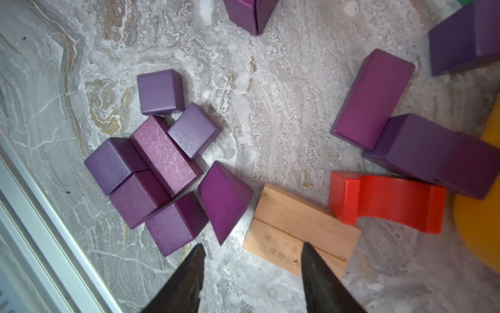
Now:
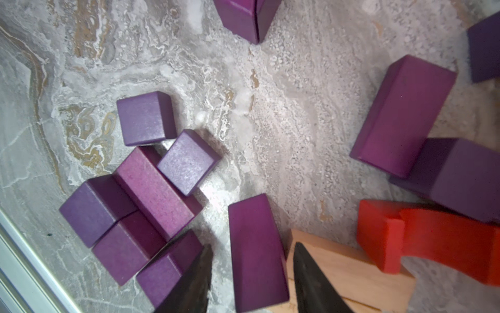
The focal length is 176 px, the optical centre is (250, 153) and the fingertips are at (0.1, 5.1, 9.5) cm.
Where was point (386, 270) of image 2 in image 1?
[343, 222]
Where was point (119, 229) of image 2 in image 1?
[133, 180]
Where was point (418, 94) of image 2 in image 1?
[384, 80]
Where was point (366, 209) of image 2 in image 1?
[335, 174]
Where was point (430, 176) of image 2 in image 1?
[388, 145]
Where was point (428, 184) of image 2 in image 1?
[386, 150]
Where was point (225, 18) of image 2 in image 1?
[231, 13]
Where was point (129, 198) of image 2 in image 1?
[142, 159]
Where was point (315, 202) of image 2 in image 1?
[299, 171]
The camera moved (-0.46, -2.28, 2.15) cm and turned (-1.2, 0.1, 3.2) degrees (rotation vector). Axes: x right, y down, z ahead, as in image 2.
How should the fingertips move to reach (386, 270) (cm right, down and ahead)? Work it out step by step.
In image 1: (343, 222)
Lens distortion: small
Without the rotation = (343, 222) rotated by (1.2, -0.1, -3.2) degrees = (345, 212)
Shift in y = 212 - 270 = -58 px
Pixels from centre = 212 - 153 = 59 px
Depth = (focal length · move down - pixels from centre · move ahead) / shift = (176 · (-2.28) - 59 · 2.15) / (-58) = (-401.28 - 126.85) / (-58) = -528.13 / (-58) = 9.1 cm
Right of the camera ≈ 7.1 cm
Down from the camera ≈ 5.7 cm
Offset = (right, down, depth) - fingertips = (7.1, 5.7, 9.1) - (0.1, 5.1, 9.5) = (7.0, 0.6, -0.4) cm
Is that point where the fingertips would close? no
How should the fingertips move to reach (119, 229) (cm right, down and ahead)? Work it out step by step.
In image 1: (133, 180)
Lens distortion: small
Without the rotation = (133, 180) rotated by (1.2, -0.1, -3.2) degrees = (135, 183)
Shift in y = 183 - 229 = -46 px
Pixels from centre = 183 - 153 = 30 px
Depth = (focal length · move down - pixels from centre · move ahead) / shift = (176 · (-2.28) - 30 · 2.15) / (-46) = (-401.28 - 64.5) / (-46) = -465.78 / (-46) = 10.1 cm
Right of the camera ≈ -7.5 cm
Down from the camera ≈ 4.1 cm
Offset = (right, down, depth) - fingertips = (-7.5, 4.1, 10.1) - (0.1, 5.1, 9.5) = (-7.6, -1.0, 0.6) cm
Is that point where the fingertips would close? no
